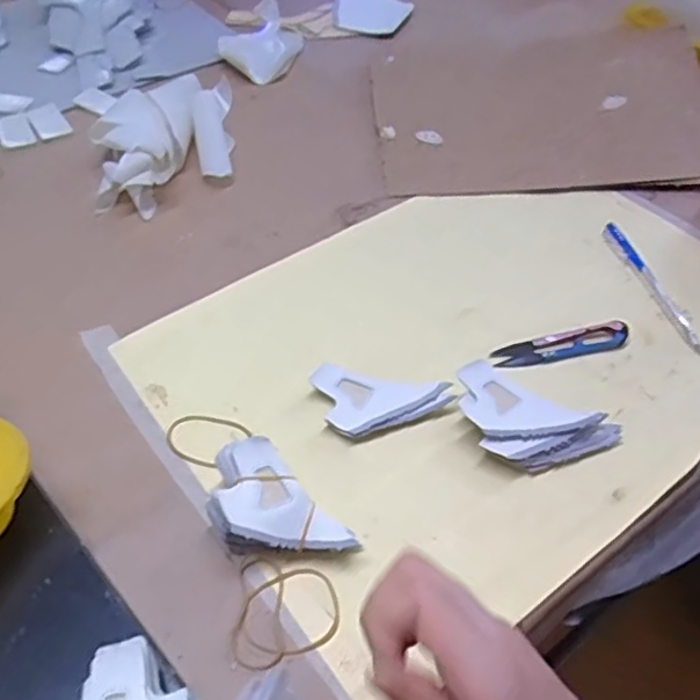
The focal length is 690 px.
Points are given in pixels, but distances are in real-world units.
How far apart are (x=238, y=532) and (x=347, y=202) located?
1.089ft

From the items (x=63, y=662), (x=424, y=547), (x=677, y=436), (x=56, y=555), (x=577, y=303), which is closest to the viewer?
(x=63, y=662)

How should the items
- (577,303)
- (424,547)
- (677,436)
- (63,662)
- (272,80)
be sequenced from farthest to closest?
(272,80)
(577,303)
(677,436)
(424,547)
(63,662)

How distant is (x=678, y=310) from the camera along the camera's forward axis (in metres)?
0.522

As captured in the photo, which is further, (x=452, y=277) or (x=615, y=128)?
(x=615, y=128)

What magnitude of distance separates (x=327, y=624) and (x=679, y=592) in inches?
38.98

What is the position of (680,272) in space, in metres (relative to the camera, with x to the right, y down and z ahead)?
(0.258, -0.060, 0.545)

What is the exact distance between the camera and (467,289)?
0.521 metres

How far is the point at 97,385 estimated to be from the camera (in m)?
0.466

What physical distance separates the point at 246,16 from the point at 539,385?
1.968 feet

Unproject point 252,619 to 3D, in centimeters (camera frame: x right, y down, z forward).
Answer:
(-5.3, 14.4, 36.9)

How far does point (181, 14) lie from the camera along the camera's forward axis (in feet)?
2.700

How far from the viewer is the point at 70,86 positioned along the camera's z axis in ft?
2.311

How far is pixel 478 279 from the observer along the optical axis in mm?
525

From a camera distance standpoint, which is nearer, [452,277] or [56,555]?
[56,555]

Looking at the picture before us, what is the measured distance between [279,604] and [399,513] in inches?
3.45

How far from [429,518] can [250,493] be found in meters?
0.108

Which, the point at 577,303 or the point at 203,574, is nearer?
the point at 203,574

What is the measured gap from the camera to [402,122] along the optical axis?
649 millimetres

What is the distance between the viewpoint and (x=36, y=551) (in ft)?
1.197

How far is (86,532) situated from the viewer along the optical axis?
1.308 feet

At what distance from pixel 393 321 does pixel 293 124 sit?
26.9 centimetres

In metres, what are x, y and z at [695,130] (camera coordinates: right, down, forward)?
(0.318, -0.202, 0.642)
